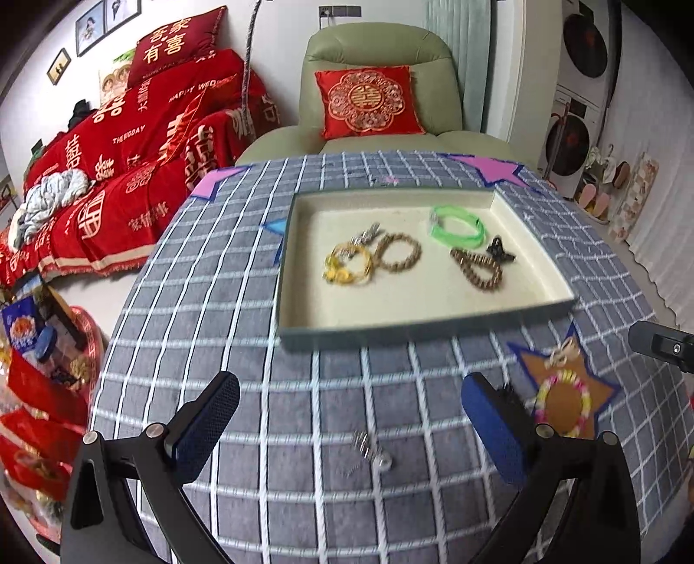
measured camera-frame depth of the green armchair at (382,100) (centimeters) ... 85.5
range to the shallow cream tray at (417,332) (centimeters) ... 20.2
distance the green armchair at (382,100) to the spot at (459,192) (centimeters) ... 82.7
